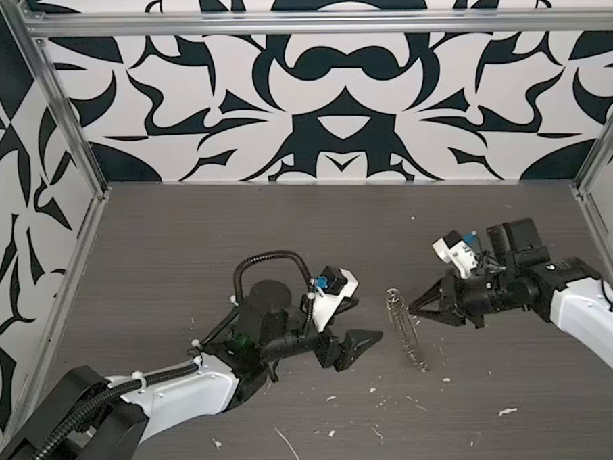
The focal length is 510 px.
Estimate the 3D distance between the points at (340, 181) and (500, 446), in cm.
68.0
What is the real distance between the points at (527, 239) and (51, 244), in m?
0.871
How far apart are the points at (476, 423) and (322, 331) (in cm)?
34.8
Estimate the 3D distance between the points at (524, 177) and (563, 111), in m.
0.190
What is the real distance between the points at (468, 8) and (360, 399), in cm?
73.7
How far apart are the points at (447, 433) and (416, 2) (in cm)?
76.2
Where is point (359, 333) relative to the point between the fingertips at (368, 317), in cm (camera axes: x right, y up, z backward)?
-1.9, -1.2, 6.7
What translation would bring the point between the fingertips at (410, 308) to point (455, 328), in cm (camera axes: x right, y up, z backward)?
6.3, -2.5, 3.7
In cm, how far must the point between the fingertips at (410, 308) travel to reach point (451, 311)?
10.3
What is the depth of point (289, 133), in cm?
116.5
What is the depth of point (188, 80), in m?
1.049
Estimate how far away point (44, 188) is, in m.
1.047
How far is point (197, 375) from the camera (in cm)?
58.7
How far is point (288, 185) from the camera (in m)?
1.255
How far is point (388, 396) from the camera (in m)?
0.907
